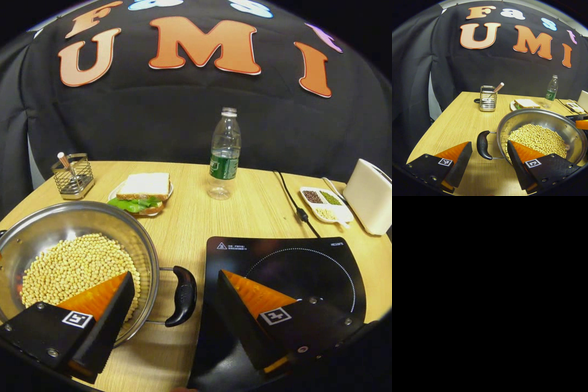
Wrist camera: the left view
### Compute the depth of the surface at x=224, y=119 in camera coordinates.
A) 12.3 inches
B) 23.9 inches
A)

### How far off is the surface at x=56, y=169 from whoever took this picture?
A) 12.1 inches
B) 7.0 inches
A)

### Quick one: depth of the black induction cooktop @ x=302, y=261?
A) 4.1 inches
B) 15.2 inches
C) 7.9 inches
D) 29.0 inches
C)

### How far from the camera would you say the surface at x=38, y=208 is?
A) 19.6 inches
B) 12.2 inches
B)

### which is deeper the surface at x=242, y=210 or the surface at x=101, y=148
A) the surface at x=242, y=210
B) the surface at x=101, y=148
B)

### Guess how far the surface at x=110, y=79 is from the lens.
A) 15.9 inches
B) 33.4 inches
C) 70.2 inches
A)

